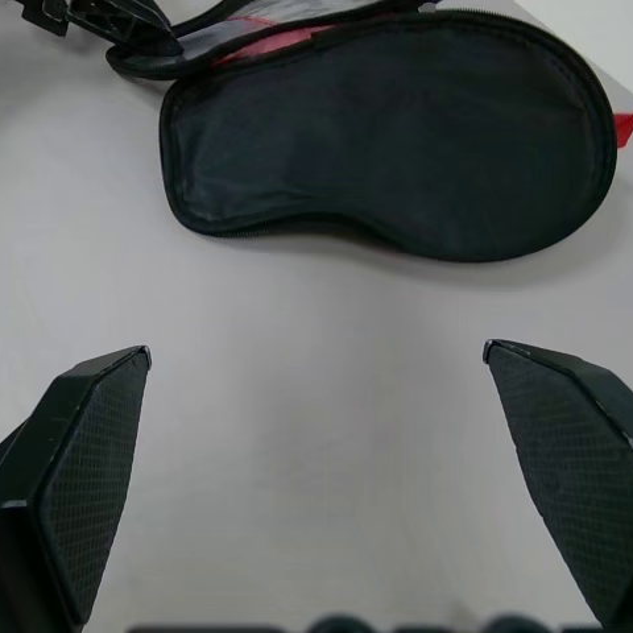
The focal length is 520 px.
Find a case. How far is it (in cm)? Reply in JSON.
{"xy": [401, 132], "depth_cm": 30.5}
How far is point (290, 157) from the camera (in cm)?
29.8
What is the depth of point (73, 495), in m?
0.07
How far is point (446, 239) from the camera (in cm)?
28.6
